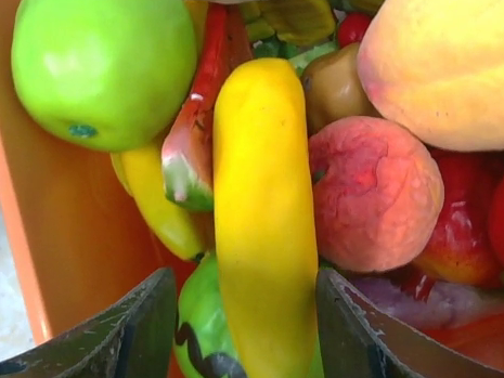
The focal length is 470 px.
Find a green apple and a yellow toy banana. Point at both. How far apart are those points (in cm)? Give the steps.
Green apple: pixel (103, 35), depth: about 17.7 cm
Yellow toy banana: pixel (262, 177), depth: about 15.9 cm
Offset across the image: about 8.2 cm
Depth offset = 17.7 - 15.9 = 1.8 cm
Total distance = sqrt(offset across the image^2 + depth offset^2) = sqrt(8.2^2 + 1.8^2) = 8.4 cm
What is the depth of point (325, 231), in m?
0.176
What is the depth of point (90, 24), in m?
0.176
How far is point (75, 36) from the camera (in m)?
0.176
